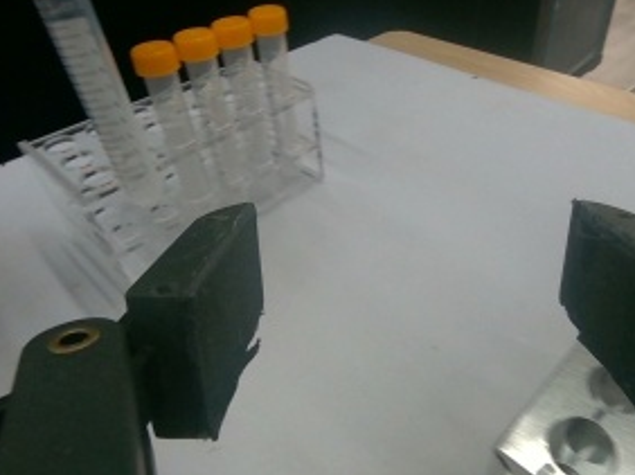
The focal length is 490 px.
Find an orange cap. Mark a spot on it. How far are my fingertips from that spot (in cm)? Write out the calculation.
Where the fingertips would meet: at (416, 269), depth ≈ 11.2 cm
Orange cap: at (154, 57), depth ≈ 23.8 cm
Forward = object depth - fingertip depth = 23.8 - 11.2 = 12.6 cm
Right of the fingertips ≈ -11.8 cm
Down from the fingertips ≈ -9.6 cm
Total distance = √(forward² + right² + down²) = √(12.6² + (-11.8)² + (-9.6)²) = 19.8 cm
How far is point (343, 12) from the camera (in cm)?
115.7
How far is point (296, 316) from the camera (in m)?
0.266
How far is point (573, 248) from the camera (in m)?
0.102
